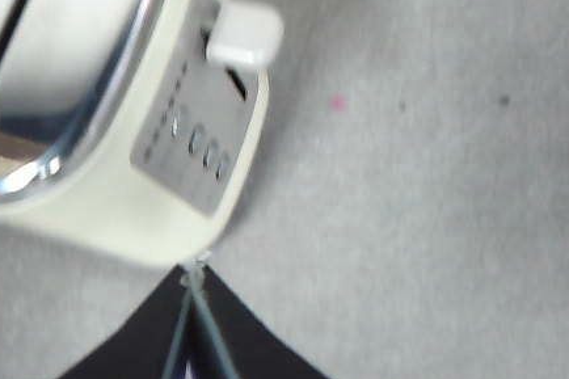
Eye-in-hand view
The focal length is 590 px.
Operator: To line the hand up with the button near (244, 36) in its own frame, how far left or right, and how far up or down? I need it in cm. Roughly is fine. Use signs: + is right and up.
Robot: [2, 3]
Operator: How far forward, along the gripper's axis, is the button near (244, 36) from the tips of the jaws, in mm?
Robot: 125
